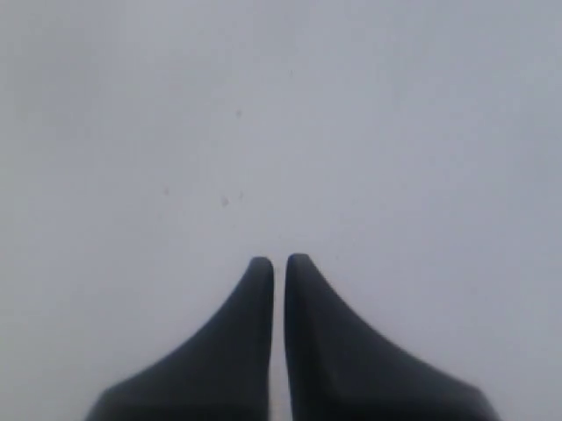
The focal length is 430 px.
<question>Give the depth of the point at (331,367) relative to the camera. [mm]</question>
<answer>64mm from the camera.</answer>
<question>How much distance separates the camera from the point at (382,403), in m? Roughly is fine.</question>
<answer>It's about 0.05m away.</answer>
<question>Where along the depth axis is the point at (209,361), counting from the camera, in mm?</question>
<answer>Approximately 65mm.</answer>
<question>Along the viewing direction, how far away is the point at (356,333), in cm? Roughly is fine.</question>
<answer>8cm from the camera.</answer>
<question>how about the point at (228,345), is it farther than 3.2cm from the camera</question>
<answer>Yep</answer>
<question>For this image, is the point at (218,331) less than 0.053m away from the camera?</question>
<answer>Nope</answer>
